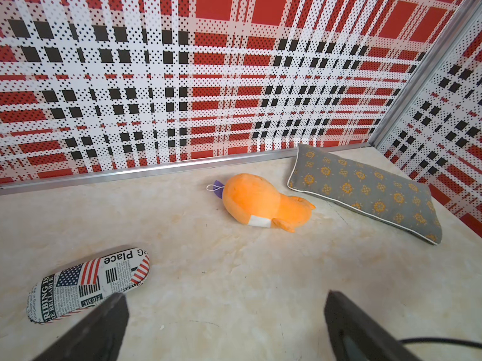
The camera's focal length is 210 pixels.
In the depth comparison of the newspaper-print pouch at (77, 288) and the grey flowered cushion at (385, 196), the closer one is the newspaper-print pouch.
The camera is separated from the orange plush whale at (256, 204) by 40.2 centimeters.
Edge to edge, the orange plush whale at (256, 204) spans 8.2 centimeters.
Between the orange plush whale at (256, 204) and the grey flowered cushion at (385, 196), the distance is 34.7 centimeters.
